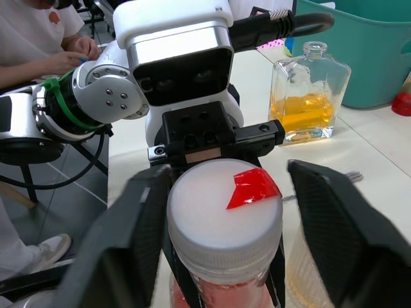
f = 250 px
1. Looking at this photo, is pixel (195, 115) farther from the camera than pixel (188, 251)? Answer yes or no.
yes
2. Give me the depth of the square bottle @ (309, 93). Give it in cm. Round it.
36
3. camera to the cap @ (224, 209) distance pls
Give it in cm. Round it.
9
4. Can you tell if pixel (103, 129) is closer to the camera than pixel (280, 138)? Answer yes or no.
no
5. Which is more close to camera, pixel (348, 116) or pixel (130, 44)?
pixel (130, 44)
